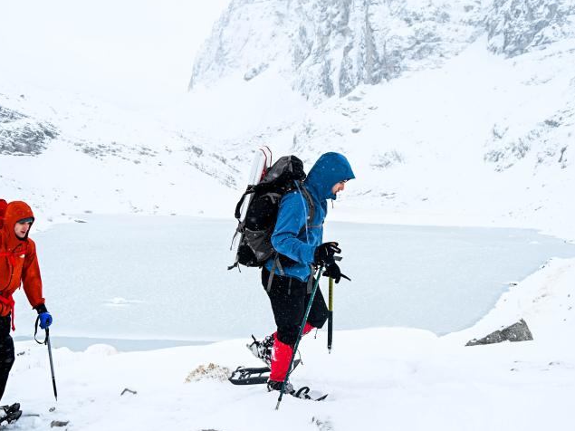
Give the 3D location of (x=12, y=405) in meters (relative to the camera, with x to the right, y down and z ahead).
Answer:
(-2.53, 1.74, 4.38)

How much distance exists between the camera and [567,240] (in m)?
30.3

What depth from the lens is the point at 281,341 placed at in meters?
4.69

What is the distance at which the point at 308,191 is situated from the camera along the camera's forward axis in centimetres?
460

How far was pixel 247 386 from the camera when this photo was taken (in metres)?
4.97

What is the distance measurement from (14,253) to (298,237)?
2.77 metres

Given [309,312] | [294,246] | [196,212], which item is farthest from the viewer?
[196,212]

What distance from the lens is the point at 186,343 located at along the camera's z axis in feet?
36.5

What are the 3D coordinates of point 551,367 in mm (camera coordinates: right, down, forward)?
(2544, 1459, 4692)

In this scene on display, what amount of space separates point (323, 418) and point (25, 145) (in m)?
69.1

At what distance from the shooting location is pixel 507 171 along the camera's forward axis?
6386 cm

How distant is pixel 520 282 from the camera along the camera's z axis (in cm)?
1731

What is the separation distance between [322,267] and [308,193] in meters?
0.73

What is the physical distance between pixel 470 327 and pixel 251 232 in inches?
372

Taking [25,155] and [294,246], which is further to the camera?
[25,155]

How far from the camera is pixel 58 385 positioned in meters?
5.51

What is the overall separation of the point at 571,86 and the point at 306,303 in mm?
79029

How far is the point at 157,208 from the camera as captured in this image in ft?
194

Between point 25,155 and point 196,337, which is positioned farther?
point 25,155

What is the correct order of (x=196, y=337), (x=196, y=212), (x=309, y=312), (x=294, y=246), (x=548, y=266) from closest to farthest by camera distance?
1. (x=294, y=246)
2. (x=309, y=312)
3. (x=196, y=337)
4. (x=548, y=266)
5. (x=196, y=212)

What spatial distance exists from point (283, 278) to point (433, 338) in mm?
4824

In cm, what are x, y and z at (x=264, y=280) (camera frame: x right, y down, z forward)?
(-22, 63, 469)

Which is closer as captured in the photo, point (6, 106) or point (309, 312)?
point (309, 312)
